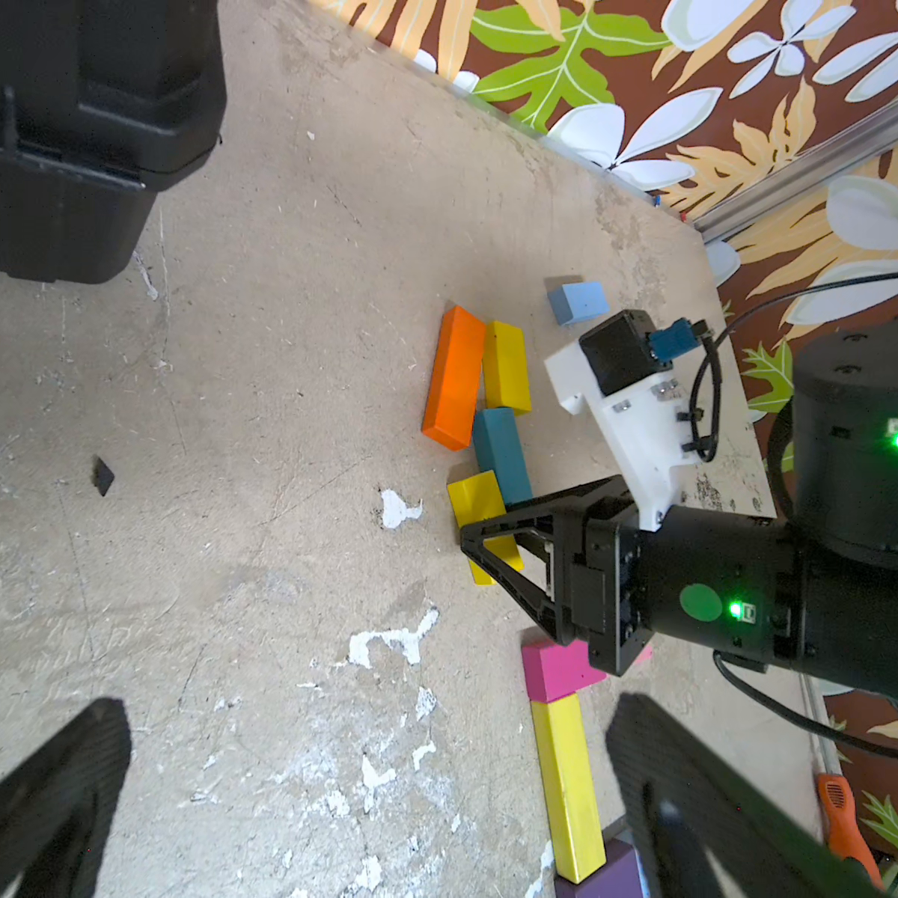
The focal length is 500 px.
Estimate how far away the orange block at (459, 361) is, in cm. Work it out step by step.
Real span ≈ 9.2 cm
Opposite edges: (444, 446), (468, 312)
Apparent span = √((468 - 444)² + (446 - 312)²) = 136 px
Depth = focal length × real span / apparent span = 500 × 9.2 / 136 = 33.8 cm
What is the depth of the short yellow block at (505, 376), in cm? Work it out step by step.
Real span ≈ 5.9 cm
Opposite edges: (501, 322), (508, 407)
Apparent span = √((508 - 501)² + (407 - 322)²) = 85 px
Depth = focal length × real span / apparent span = 500 × 5.9 / 85 = 34.7 cm
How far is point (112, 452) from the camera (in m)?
0.216
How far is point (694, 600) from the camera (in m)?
0.211
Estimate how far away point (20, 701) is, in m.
0.180
